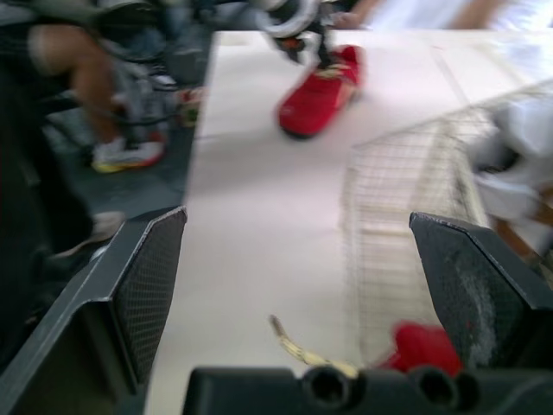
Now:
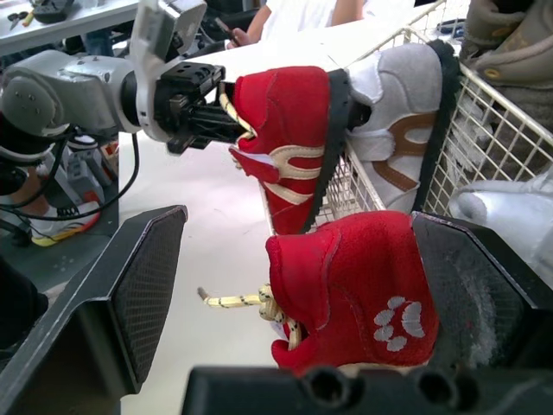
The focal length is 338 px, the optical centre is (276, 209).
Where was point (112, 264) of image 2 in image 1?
on the gripper
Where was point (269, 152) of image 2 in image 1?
moved
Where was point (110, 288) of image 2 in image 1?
on the gripper
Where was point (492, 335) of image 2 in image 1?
on the gripper
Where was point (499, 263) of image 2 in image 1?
on the gripper
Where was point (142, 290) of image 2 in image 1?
on the gripper
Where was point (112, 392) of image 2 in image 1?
on the gripper
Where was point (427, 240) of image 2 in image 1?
on the gripper
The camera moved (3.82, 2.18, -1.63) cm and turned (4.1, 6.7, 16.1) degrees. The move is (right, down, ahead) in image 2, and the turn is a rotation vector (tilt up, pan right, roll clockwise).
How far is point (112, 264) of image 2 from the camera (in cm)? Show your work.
In image 1: it moves with the camera, so can't triangulate
Depth by eye: about 6.5 cm
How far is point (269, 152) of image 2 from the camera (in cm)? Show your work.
In image 1: it moved, so can't triangulate
Depth by eye: about 22.4 cm
